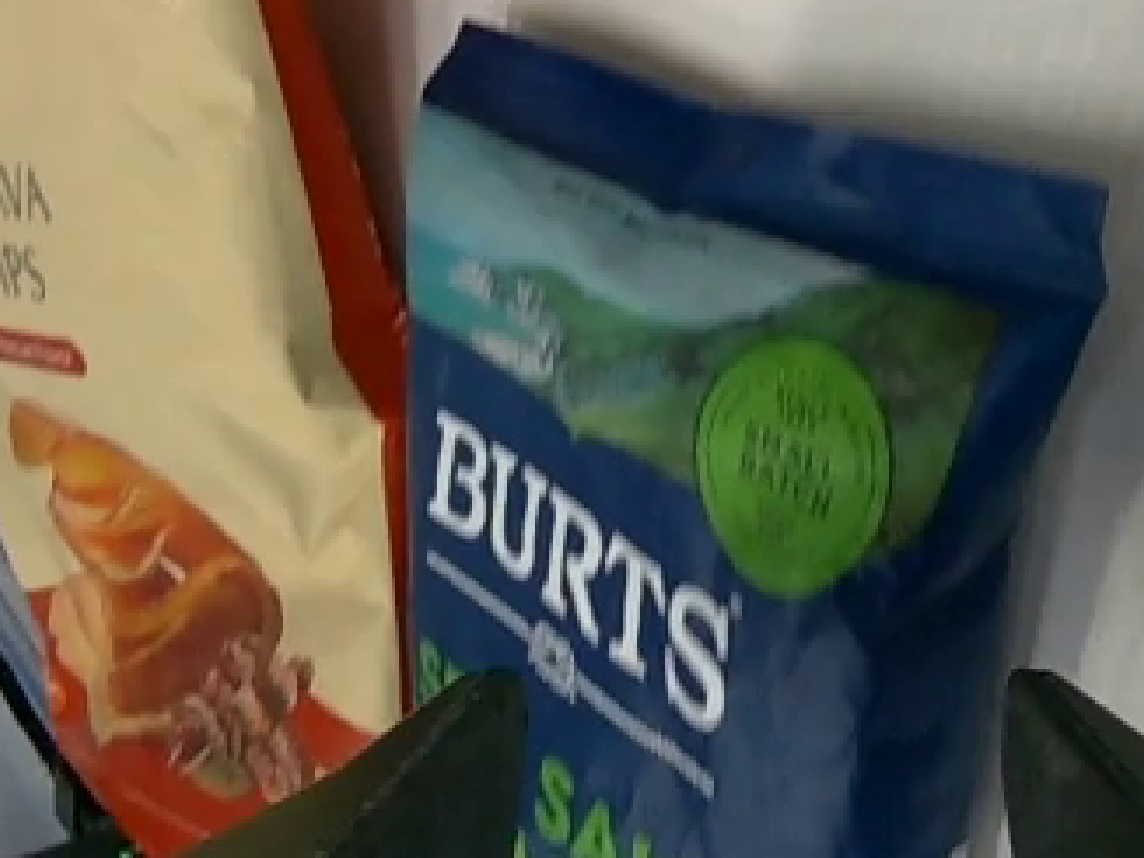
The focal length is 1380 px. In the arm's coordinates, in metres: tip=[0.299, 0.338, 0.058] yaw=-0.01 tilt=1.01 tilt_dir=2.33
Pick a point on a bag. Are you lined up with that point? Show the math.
Bag: at (739, 365)
Going straight down, the gripper lands at: (864, 667)
Gap right in the picture ≈ -0.019 m
Gap up in the picture ≈ 0.034 m
Picture right, in the arm's axes = (cos(yaw), sin(yaw)) = (cos(-0.01), sin(-0.01)) = (1.000, -0.010)
Picture up, in the arm's axes = (-sin(yaw), cos(yaw)) = (0.010, 1.000)
Move = gap right * picture right + gap up * picture up = -0.019 * (1.000, -0.010) + 0.034 * (0.010, 1.000) = (-0.019, 0.034) m
New position = tip + move = (0.299, 0.338) + (-0.019, 0.034) = (0.280, 0.372) m
Distance to move = sqrt((-0.019)^2 + 0.034^2) = 0.039 m
Lined up (within 0.02 m)? 0.039 >= 0.02, so no
